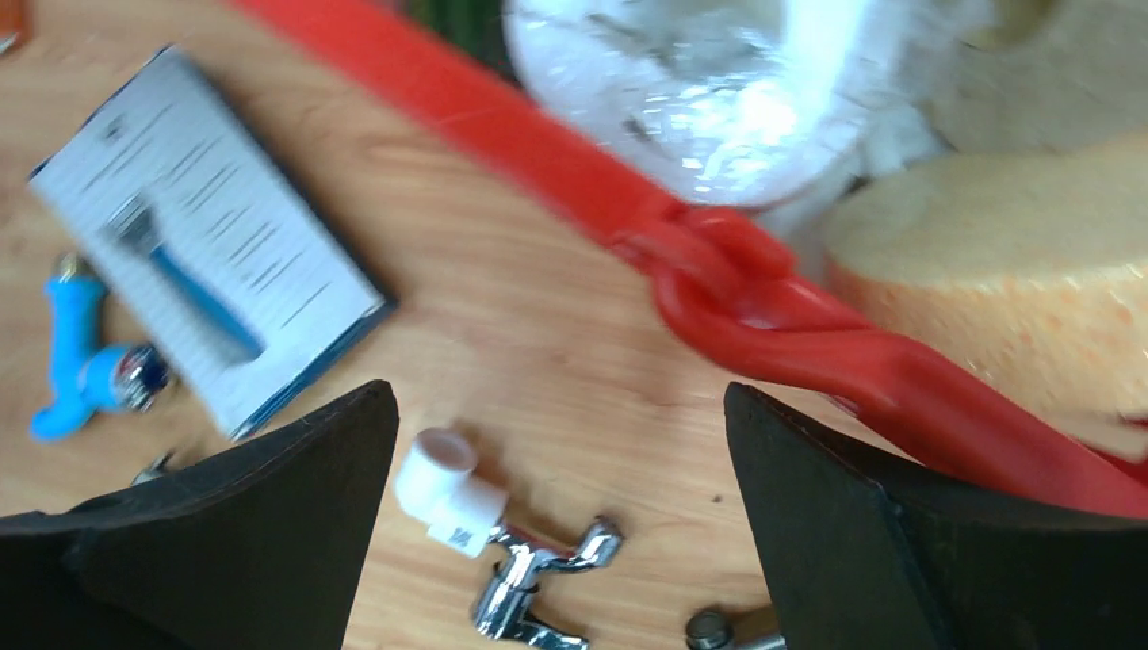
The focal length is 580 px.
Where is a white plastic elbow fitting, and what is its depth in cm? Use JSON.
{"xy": [444, 494], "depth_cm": 29.3}
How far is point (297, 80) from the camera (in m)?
0.346
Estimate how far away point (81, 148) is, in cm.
32.2
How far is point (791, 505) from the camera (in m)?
0.105
